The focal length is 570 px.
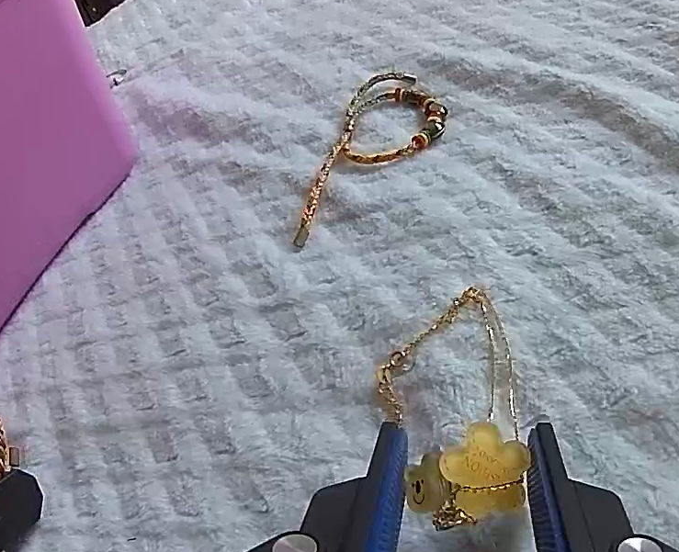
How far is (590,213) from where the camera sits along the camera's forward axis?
17.2cm

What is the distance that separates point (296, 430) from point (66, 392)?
10.3cm

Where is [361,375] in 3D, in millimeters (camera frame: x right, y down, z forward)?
(6, 28, 160)

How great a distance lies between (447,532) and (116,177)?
24.3 centimetres

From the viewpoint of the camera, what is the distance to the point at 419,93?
24.6 centimetres

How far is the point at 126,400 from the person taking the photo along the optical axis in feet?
0.604

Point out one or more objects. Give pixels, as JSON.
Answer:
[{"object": "gold necklace", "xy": [452, 349]}]

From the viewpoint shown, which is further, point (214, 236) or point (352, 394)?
point (214, 236)

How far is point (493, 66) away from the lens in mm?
242

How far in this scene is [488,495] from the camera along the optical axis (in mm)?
106

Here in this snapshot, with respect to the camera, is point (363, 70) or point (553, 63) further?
point (363, 70)

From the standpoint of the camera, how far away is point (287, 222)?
214mm

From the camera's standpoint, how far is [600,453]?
0.401 feet

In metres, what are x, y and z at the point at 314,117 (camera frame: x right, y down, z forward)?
(-0.013, -0.074, 0.258)

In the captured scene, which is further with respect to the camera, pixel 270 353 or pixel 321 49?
pixel 321 49

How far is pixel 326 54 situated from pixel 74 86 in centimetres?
13.8

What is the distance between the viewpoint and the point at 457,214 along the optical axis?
0.190 metres

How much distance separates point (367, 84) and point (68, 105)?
14.6 cm
